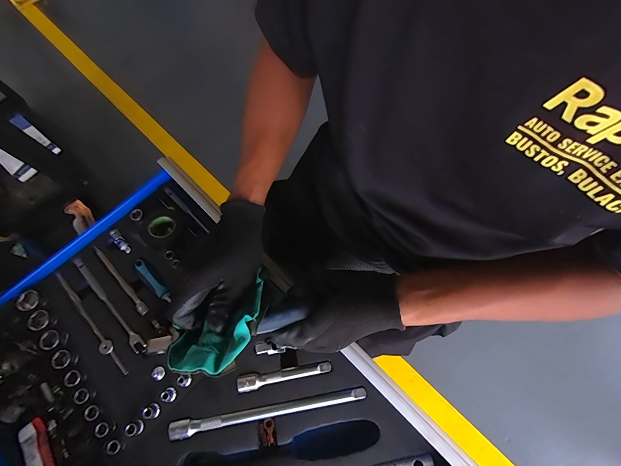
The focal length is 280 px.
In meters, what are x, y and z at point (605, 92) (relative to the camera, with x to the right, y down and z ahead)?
(0.156, -0.074, 0.147)

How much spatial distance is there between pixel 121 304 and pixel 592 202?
518mm

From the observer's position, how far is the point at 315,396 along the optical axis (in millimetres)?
360

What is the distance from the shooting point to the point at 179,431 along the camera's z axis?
34.5cm

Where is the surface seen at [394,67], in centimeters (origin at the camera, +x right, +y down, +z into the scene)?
(6.5, -12.8, 21.4)

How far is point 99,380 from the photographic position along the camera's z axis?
36.6 centimetres

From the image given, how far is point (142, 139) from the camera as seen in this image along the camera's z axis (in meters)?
1.49

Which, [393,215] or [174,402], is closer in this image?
[393,215]

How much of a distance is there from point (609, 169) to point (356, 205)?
233 mm

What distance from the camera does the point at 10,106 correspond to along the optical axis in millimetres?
1307

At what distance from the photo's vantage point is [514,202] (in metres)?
0.22

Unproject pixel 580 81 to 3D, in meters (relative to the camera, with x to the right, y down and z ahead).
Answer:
(0.147, -0.082, 0.151)

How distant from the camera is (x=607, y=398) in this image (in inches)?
44.54

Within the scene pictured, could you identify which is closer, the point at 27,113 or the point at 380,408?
the point at 380,408

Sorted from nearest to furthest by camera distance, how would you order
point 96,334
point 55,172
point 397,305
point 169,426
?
point 397,305, point 169,426, point 96,334, point 55,172

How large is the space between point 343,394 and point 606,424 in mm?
1451

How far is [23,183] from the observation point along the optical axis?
1.19m

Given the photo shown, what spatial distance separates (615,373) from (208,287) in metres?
1.71

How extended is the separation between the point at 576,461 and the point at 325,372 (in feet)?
4.52

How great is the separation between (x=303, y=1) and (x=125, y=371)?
490mm

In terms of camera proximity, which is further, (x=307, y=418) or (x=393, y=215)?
(x=307, y=418)

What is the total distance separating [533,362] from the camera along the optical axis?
1227 millimetres

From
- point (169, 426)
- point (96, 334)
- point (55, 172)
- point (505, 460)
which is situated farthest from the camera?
point (55, 172)
